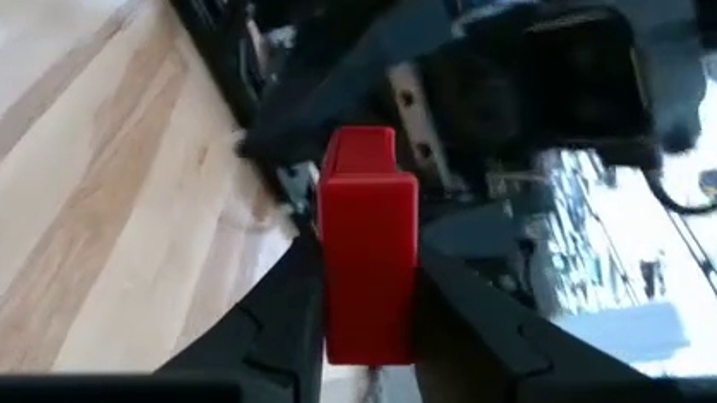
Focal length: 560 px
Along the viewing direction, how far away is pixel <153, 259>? 38.9 centimetres.
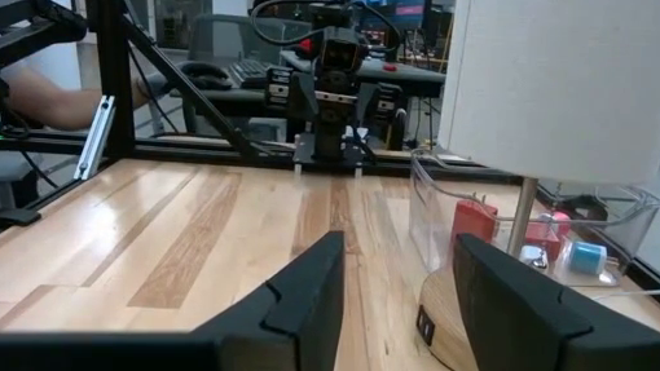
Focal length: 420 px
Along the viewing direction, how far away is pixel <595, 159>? 24.0 centimetres.
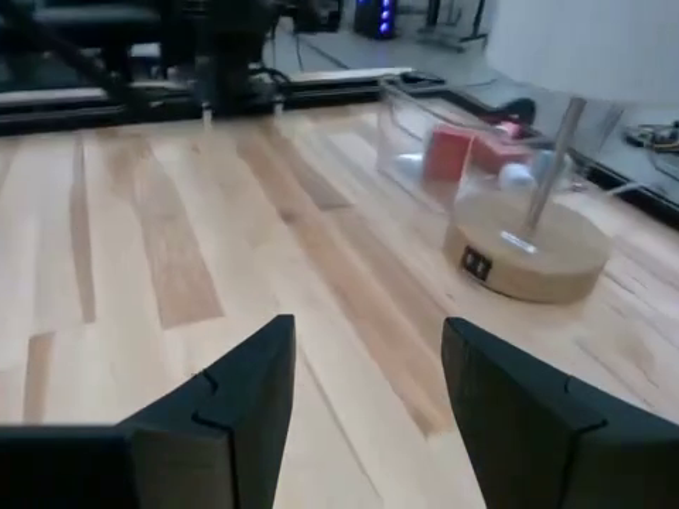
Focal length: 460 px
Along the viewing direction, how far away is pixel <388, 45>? 422.6 centimetres.
